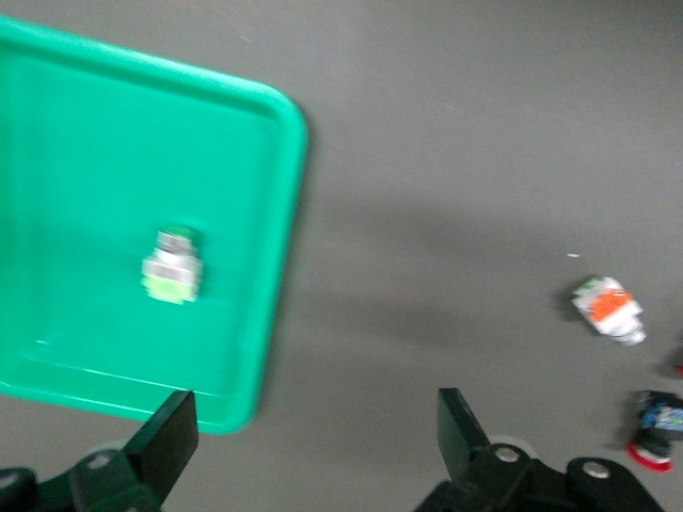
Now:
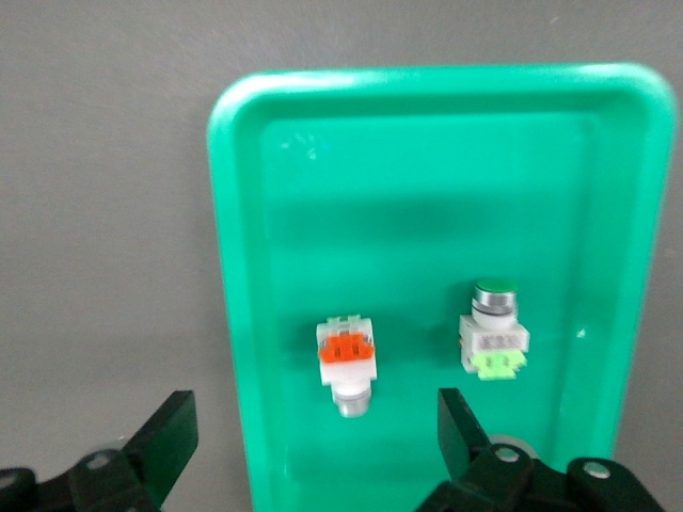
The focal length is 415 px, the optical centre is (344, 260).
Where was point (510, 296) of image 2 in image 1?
[184, 240]
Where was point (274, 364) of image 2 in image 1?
[11, 250]
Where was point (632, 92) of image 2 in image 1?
[274, 107]
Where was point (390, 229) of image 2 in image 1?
[111, 168]
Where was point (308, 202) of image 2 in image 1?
[47, 129]
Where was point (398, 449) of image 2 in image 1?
[112, 346]
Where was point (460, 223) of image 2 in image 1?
[166, 177]
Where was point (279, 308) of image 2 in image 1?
[20, 207]
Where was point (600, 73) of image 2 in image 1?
[253, 87]
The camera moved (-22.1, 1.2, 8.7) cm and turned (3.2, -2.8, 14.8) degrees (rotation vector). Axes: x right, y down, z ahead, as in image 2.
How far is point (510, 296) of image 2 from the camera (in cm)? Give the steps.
Match in image 1: (184, 240)
Lens distortion: small
With the camera's turn undone = (184, 240) rotated by (-3.2, 2.8, -14.8) degrees = (210, 301)
Shift in x = 210 - 510 = -300 px
Pixels from centre = 210 - 344 = -134 px
Depth = (focal length * move right - pixels from centre * move ahead) / shift = (415 * (-22.1) - (-134) * 8.7) / (-300) = (-9171.5 - (-1165.8)) / (-300) = -8005.7 / (-300) = 26.7 cm
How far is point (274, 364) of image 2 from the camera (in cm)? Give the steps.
Match in image 1: (11, 250)
Lens distortion: small
With the camera's turn undone = (11, 250) rotated by (-3.2, 2.8, -14.8) degrees = (52, 353)
Shift in x = 52 - 274 = -222 px
Pixels from centre = 52 - 344 = -292 px
Depth = (focal length * move right - pixels from centre * move ahead) / shift = (415 * (-22.1) - (-292) * 8.7) / (-222) = (-9171.5 - (-2540.4)) / (-222) = -6631.1 / (-222) = 29.9 cm
